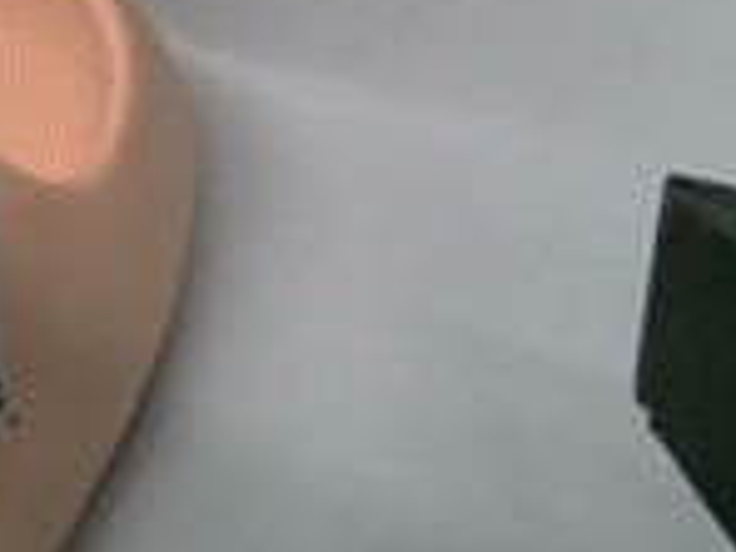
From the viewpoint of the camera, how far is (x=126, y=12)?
168mm

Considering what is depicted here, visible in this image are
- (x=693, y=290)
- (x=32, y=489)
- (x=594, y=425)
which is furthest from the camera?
(x=594, y=425)

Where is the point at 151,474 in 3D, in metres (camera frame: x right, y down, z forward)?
(-0.032, 0.029, 0.162)

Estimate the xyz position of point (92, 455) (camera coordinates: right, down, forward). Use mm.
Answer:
(-38, 24, 147)

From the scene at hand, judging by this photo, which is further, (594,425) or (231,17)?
(231,17)

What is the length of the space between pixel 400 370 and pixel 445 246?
25 millimetres

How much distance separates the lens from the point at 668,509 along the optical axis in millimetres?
156

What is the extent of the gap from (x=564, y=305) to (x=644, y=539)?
38 millimetres

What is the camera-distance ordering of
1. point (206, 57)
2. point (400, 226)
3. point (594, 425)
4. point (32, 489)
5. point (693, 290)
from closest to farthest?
point (693, 290), point (32, 489), point (594, 425), point (400, 226), point (206, 57)

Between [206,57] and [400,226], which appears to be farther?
[206,57]

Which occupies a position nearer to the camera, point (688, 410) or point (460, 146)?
point (688, 410)

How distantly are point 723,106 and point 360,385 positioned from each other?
0.09 metres

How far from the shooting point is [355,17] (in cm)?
22.3

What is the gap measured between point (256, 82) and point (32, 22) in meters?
0.05

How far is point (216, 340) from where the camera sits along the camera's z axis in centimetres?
17.6

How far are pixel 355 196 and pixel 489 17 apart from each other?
54mm

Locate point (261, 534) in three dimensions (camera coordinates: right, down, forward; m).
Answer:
(-0.016, 0.036, 0.156)

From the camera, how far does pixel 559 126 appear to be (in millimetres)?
200

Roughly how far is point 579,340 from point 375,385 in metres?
0.03

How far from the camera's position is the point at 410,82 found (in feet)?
0.69

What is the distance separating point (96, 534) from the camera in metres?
0.16

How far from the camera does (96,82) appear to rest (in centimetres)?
16.7

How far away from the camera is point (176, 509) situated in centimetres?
15.8
